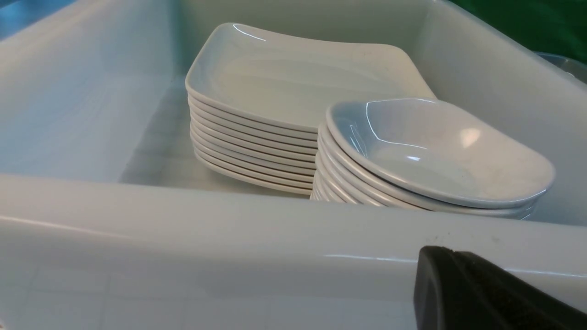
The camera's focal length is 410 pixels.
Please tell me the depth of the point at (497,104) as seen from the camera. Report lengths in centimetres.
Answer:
38.7 cm
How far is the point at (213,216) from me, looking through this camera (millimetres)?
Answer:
134 mm
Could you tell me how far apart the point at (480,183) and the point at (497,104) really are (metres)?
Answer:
0.159 m
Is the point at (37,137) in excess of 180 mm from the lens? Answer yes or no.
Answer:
yes
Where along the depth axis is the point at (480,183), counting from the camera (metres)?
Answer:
0.262 m
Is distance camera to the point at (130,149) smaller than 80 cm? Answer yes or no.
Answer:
yes
